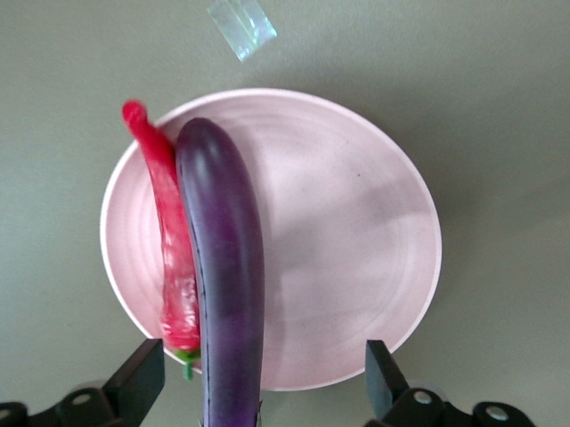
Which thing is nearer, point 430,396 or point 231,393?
point 430,396

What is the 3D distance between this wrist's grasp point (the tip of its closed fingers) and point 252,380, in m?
0.04

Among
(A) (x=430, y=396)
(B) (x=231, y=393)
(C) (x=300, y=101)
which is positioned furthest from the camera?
(B) (x=231, y=393)

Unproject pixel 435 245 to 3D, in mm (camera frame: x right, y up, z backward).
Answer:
(82, -16, -191)

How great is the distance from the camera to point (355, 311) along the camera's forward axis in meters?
0.23

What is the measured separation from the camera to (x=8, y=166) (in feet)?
0.71

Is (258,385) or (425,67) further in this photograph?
(258,385)

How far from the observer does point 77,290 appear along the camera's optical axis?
250mm

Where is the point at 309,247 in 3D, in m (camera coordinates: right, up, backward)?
(0.013, -0.019, -0.214)

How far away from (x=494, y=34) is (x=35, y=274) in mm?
324

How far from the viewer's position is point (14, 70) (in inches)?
7.62

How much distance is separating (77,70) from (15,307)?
188 mm

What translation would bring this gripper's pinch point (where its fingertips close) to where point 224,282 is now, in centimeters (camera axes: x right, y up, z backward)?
(-2.2, 2.9, -1.2)

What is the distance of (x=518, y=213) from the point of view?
0.668ft

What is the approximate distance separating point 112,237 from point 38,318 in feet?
0.41

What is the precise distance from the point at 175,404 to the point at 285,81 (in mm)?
269

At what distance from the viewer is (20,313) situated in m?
0.26

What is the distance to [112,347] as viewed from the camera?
0.881ft

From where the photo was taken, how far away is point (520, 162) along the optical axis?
0.631 ft

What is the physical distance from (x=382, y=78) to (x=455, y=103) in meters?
0.04

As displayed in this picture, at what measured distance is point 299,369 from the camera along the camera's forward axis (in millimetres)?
239

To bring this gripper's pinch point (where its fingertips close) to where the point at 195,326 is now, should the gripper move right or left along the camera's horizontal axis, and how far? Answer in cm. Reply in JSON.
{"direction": "left", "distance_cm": 4.6}

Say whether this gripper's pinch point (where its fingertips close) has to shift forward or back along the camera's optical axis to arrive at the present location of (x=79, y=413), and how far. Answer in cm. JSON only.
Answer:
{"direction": "back", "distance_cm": 6.7}

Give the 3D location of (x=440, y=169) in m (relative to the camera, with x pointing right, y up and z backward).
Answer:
(0.088, 0.028, -0.197)

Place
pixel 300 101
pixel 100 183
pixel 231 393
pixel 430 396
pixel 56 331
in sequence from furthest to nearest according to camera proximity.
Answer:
pixel 56 331 → pixel 100 183 → pixel 231 393 → pixel 300 101 → pixel 430 396

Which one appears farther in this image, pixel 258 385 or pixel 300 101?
pixel 258 385

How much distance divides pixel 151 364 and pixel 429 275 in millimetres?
152
